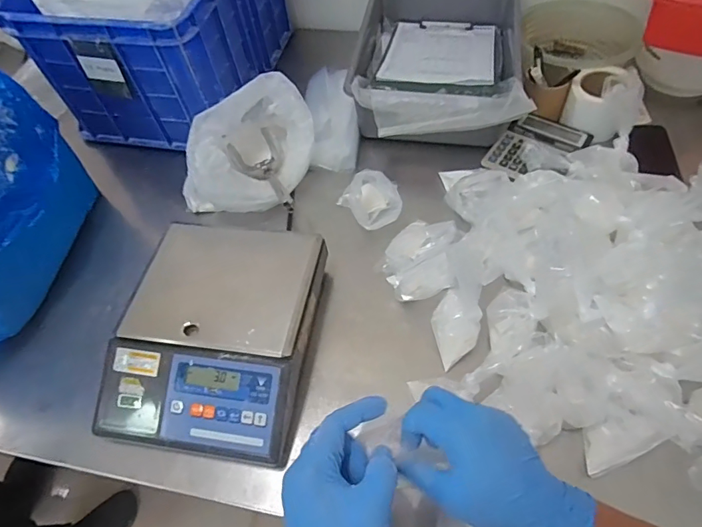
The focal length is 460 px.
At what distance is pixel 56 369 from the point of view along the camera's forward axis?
68.3cm

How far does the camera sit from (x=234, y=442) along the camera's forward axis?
0.567m

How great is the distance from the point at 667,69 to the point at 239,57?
85.1cm

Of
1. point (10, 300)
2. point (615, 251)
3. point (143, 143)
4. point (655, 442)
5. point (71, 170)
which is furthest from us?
point (143, 143)

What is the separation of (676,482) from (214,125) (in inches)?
32.30

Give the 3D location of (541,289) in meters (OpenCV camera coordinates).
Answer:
(0.260, 0.035, 0.616)

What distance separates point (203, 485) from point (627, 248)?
638mm

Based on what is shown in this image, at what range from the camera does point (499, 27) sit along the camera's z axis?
3.380 feet

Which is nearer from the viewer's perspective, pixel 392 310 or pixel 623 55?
pixel 392 310

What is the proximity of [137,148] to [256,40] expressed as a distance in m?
0.340

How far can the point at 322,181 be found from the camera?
850mm

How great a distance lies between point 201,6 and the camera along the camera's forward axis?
0.765 m

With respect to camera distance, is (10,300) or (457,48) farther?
(457,48)

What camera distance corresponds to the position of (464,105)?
77.2cm

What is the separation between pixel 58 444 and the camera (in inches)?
25.05

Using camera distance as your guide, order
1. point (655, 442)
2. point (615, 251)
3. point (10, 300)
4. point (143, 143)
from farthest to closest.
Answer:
point (143, 143) > point (10, 300) > point (615, 251) > point (655, 442)

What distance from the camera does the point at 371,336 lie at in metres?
0.686

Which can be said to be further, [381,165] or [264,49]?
[264,49]

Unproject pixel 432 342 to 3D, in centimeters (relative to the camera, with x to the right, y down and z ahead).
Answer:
(11.8, 11.5, 65.7)

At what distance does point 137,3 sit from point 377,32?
496 mm

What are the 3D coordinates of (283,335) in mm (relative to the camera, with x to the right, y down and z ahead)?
(-87, 93, 593)

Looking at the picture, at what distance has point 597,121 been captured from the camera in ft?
2.713

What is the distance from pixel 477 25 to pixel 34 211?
957mm
